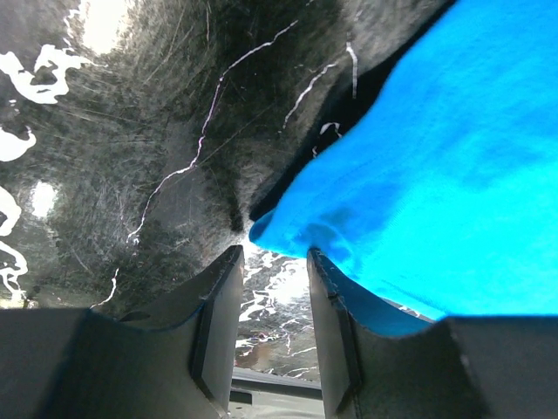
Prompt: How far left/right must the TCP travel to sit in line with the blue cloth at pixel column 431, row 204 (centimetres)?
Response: It comes to 6.0 centimetres right.

